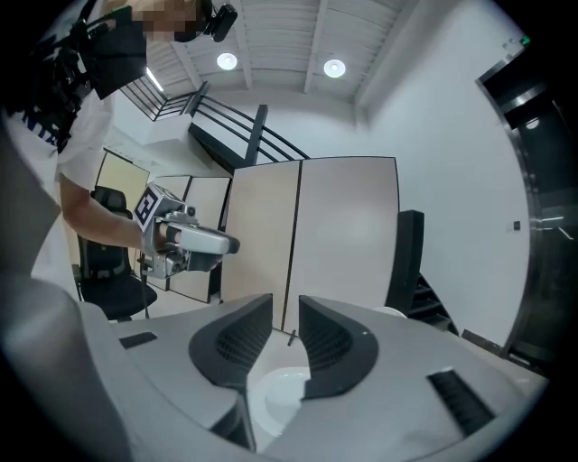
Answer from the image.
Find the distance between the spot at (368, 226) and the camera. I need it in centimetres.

101.4 centimetres

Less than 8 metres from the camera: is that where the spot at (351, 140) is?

yes

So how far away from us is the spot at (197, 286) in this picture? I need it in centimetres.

159.2 centimetres

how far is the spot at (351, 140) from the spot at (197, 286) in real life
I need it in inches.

189.2 inches

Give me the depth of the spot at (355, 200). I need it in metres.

1.070 metres

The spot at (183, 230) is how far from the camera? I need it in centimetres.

16.0 centimetres

